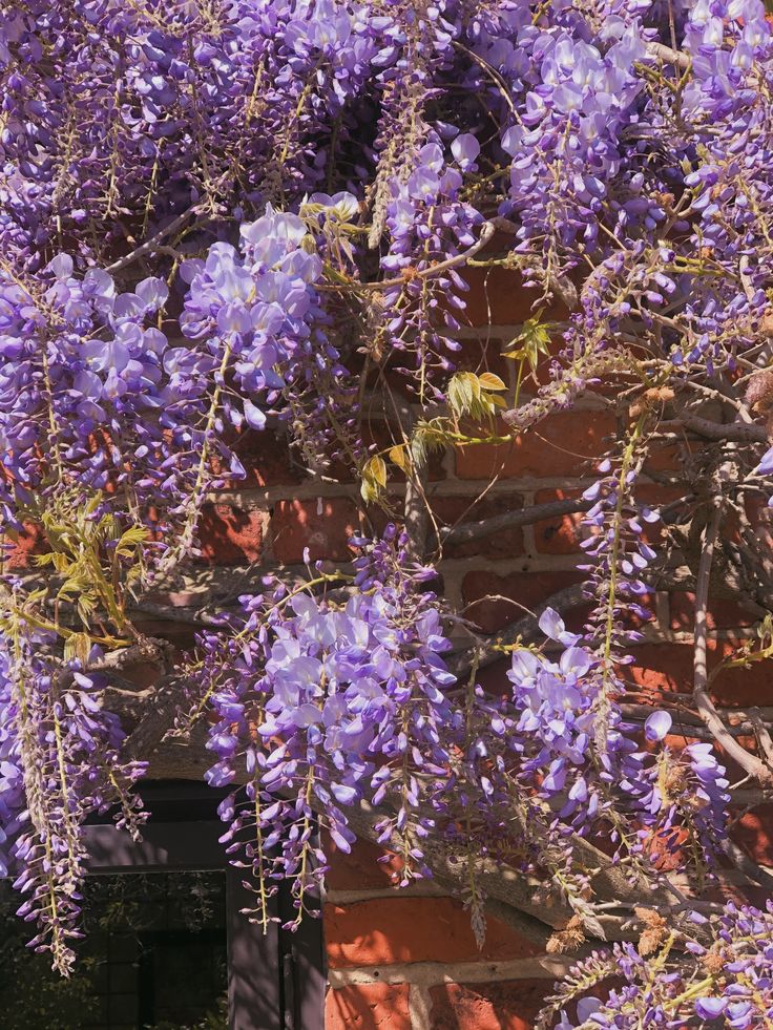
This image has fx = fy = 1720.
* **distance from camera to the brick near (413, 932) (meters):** 1.67
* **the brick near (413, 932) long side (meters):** 0.20
